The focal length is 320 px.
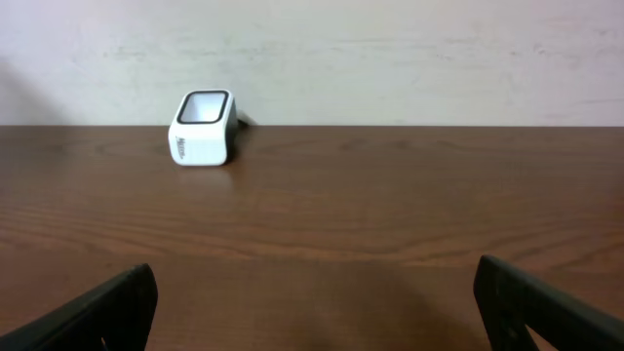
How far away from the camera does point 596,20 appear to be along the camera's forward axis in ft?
1.58

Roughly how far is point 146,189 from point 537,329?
46.6 centimetres

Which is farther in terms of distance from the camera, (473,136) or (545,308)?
(473,136)

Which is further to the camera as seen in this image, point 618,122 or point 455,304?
point 618,122

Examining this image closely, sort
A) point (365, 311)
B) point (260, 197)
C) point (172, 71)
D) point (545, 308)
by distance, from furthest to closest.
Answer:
point (172, 71) → point (260, 197) → point (365, 311) → point (545, 308)

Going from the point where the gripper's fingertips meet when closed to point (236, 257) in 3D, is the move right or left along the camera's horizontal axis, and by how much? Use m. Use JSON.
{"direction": "left", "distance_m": 0.075}

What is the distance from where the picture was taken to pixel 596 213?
36.1 cm

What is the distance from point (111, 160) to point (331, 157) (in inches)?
14.32

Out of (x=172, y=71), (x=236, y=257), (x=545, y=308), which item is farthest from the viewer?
(x=172, y=71)

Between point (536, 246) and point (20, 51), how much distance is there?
34.48 inches

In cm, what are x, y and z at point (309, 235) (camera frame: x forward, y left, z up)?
(35.1, 0.0, -6.8)

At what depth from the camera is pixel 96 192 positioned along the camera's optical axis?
0.44 meters

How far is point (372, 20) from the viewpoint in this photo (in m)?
0.51

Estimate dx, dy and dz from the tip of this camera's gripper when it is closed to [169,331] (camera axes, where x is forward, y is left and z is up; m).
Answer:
(0.165, 0.115, -0.095)

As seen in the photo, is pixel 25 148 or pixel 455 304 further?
pixel 25 148

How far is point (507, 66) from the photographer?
0.52 m

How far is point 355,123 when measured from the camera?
0.60m

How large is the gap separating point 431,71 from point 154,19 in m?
0.48

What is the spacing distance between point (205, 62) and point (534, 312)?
0.60 m

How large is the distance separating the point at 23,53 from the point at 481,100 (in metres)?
0.85

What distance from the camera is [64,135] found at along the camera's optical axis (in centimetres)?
62.0

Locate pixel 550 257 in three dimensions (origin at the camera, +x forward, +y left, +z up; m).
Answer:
(0.308, -0.237, -0.082)

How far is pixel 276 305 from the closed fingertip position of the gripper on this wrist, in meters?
0.20

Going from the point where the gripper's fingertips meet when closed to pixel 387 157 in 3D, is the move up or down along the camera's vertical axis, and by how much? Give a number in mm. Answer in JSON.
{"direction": "up", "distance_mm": 61}

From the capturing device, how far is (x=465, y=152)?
0.50 m

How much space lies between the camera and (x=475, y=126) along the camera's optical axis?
578mm

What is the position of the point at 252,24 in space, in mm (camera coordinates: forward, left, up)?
(527, 96, 250)
